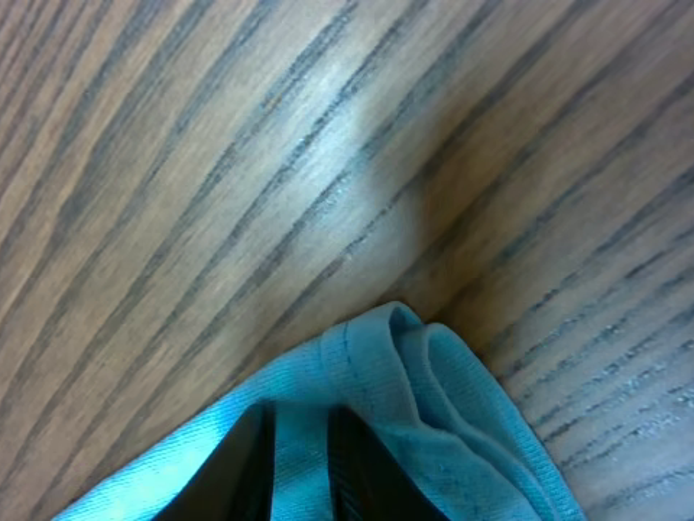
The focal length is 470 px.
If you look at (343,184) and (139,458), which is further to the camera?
(139,458)

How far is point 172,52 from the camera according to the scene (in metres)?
0.087

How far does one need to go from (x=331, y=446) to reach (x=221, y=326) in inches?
1.33

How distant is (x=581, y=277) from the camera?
0.084 metres

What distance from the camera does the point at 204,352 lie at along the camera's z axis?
10.1 centimetres

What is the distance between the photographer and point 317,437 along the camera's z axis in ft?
0.310

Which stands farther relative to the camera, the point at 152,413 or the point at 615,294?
the point at 152,413

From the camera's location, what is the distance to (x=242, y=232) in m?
0.093

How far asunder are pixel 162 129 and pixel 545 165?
71 millimetres

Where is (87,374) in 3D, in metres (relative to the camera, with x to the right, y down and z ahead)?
(-0.063, 0.028, 0.108)

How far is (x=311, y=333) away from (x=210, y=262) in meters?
0.026

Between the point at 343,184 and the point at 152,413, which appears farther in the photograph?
the point at 152,413

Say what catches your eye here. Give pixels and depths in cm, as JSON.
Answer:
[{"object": "blue fabric", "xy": [422, 378], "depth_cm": 8.8}]

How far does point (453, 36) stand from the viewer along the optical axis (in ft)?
0.257

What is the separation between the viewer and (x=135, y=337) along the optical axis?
0.103 m

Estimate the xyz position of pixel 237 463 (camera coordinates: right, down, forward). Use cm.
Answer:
(-1.6, 2.9, 6.6)

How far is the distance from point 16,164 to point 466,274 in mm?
99

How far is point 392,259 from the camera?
0.292 ft
